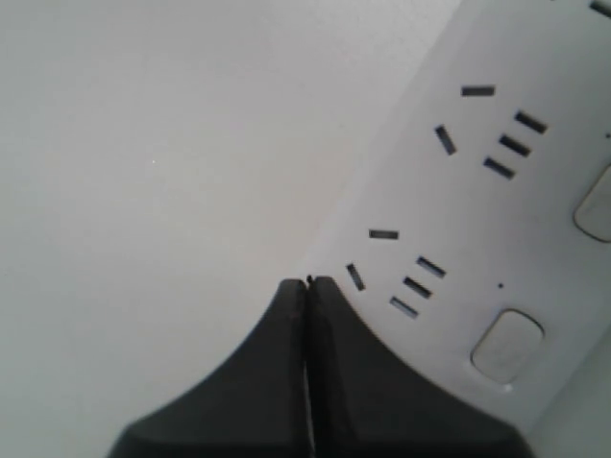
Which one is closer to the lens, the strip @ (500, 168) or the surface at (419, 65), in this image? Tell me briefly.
The strip @ (500, 168) is the nearer one.
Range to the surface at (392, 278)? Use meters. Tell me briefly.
Approximately 0.105 m.
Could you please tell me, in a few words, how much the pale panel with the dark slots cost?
Can't tell from the photo.
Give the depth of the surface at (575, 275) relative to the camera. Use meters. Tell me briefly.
0.097 m.
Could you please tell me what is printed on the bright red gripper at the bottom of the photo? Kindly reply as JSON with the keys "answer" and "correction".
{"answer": null, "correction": "The gripper at the bottom of the photo is black, not bright red, and no printing is visible on it."}
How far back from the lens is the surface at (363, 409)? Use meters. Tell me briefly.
0.063 m or so.
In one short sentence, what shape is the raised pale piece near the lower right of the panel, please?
It is a rectangle with rounded corners.
